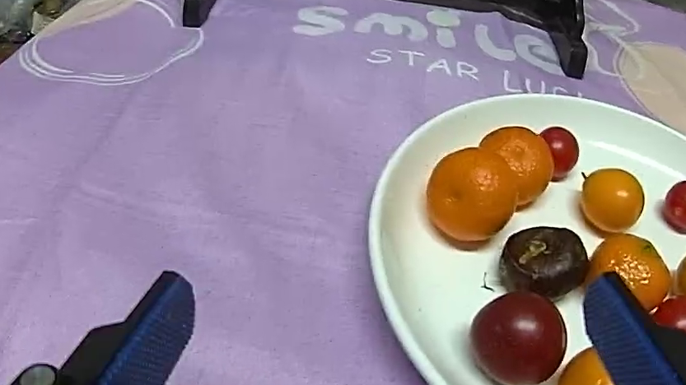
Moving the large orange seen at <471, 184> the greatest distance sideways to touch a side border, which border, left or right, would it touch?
Left.
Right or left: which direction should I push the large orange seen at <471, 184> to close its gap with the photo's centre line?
Left.
